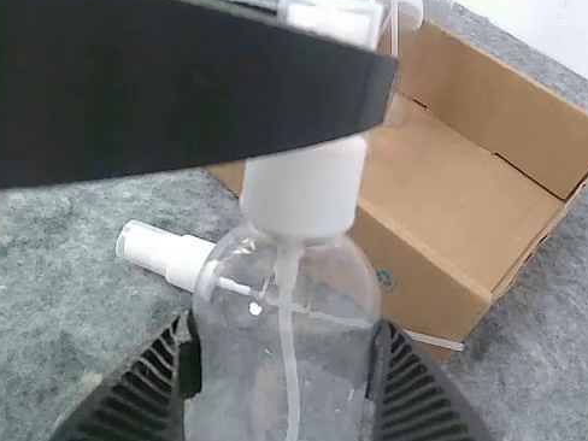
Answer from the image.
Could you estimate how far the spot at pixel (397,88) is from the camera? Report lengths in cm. about 34.9 centimetres
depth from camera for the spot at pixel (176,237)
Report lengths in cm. about 23.6 centimetres
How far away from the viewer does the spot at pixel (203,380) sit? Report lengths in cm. about 12.7 centimetres
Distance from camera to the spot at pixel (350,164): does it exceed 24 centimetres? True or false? false
